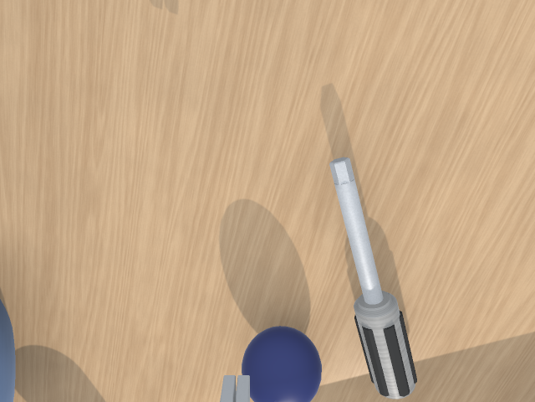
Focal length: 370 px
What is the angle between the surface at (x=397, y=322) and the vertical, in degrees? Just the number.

39

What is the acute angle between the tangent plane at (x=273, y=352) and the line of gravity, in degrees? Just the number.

26

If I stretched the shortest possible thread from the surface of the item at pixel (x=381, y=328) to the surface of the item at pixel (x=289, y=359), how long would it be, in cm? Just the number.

2

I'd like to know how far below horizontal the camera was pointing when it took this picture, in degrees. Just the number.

68

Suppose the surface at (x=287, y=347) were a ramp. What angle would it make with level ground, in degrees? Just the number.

75

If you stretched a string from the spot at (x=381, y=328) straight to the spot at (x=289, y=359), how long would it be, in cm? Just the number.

5

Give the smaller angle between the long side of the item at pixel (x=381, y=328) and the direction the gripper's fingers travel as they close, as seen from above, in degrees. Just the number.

72

